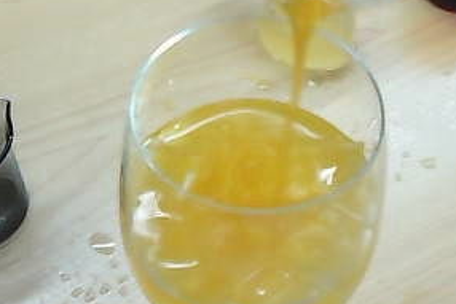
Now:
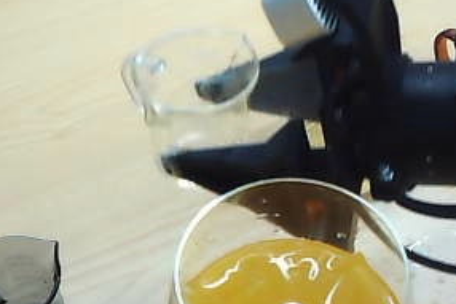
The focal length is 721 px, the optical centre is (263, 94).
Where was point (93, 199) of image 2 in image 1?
[49, 65]
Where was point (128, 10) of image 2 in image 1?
out of view
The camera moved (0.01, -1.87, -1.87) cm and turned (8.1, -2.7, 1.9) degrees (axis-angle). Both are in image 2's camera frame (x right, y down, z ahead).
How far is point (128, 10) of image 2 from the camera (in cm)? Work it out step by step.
Match in image 1: out of view, so can't triangulate
Depth by eye ≈ 64.1 cm
